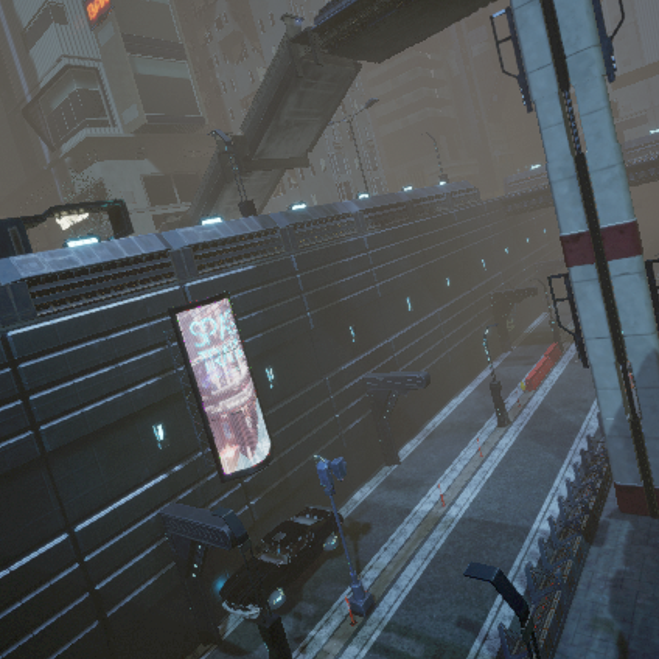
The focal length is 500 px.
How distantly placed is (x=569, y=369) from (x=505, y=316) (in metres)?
7.44

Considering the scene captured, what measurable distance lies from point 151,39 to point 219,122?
59.8 ft

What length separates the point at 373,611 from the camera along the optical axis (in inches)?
670

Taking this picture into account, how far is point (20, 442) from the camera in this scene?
14025mm

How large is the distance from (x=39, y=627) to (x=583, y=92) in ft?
72.1

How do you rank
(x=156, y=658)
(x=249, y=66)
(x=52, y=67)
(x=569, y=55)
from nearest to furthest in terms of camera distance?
(x=569, y=55), (x=156, y=658), (x=52, y=67), (x=249, y=66)

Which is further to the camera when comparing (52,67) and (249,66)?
(249,66)

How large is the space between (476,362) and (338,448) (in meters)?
16.7

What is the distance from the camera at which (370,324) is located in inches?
1072

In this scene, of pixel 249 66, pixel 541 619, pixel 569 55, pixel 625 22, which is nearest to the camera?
pixel 541 619

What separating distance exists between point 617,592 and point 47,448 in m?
17.1

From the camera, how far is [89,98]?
3673cm

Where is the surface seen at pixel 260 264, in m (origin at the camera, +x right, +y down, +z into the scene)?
(-2.98, -2.84, 21.27)

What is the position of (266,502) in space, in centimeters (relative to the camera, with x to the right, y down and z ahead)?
(-252, 685, 2040)

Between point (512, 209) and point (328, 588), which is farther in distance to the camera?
point (512, 209)

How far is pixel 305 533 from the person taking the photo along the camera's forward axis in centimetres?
1898

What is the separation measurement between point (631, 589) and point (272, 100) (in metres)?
24.1

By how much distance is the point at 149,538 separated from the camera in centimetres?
1662

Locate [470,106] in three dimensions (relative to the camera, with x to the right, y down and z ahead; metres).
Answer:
(21.25, -33.88, 73.00)

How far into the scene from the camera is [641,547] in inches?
647

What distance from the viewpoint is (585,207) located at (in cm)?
1569

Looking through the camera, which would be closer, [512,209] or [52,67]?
[52,67]

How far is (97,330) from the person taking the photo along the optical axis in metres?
15.8
